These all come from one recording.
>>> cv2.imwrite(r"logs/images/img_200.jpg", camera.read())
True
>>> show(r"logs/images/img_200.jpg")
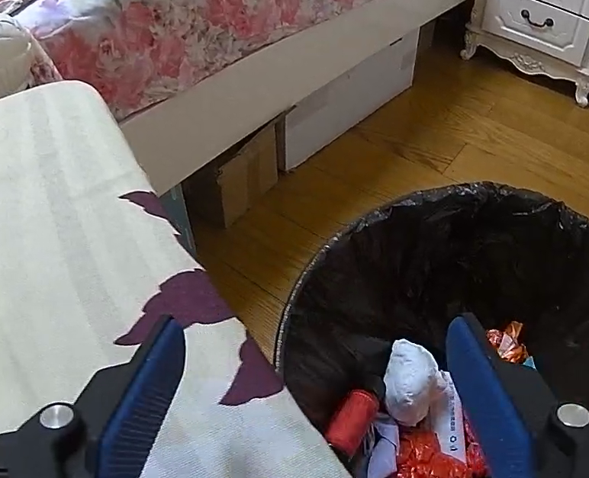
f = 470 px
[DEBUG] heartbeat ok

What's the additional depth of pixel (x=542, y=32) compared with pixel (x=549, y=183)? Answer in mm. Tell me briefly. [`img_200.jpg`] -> Pixel (x=542, y=32) is farther by 217 mm.
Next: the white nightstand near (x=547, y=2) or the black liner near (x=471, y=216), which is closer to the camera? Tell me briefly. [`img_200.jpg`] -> The black liner, I think.
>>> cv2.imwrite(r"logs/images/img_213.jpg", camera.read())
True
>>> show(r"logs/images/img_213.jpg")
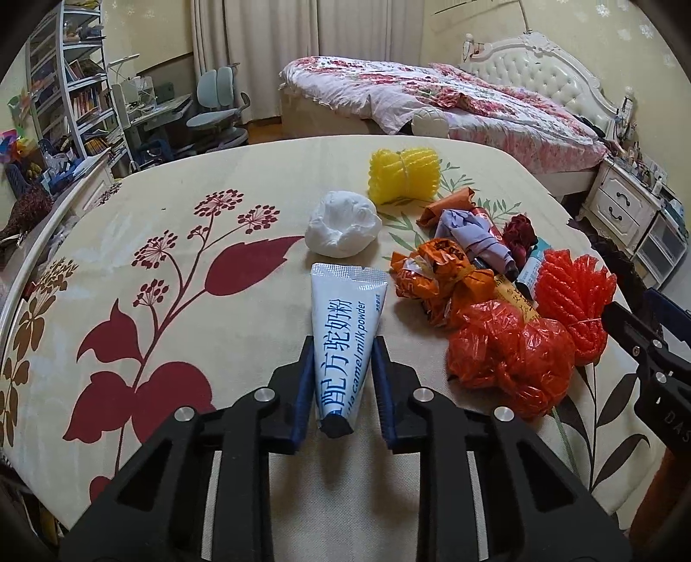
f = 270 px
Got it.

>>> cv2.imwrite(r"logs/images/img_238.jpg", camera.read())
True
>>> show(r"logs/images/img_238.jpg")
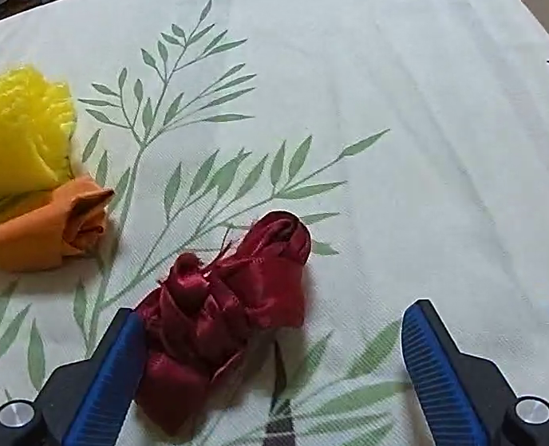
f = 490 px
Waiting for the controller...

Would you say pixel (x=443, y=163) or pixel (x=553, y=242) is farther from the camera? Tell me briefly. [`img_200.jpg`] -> Pixel (x=443, y=163), by depth.
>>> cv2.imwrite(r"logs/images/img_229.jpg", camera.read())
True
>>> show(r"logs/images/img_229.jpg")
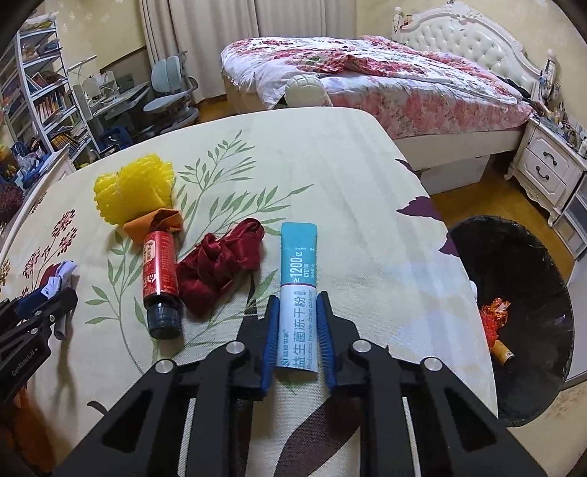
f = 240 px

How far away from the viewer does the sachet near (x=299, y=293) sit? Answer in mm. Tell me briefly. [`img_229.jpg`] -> 120 mm, roughly.
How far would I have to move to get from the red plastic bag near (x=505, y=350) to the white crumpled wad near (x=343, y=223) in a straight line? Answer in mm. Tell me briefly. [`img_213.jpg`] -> Approximately 125 mm.
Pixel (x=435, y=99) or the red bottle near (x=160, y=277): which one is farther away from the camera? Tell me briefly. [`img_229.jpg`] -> Pixel (x=435, y=99) is the farther one.
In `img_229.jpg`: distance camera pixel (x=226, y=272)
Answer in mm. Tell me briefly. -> About 125 mm.
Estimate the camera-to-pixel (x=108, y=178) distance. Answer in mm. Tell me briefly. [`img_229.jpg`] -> Roughly 150 mm from the viewpoint.
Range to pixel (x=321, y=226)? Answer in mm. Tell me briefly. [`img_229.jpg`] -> 160 mm, roughly.
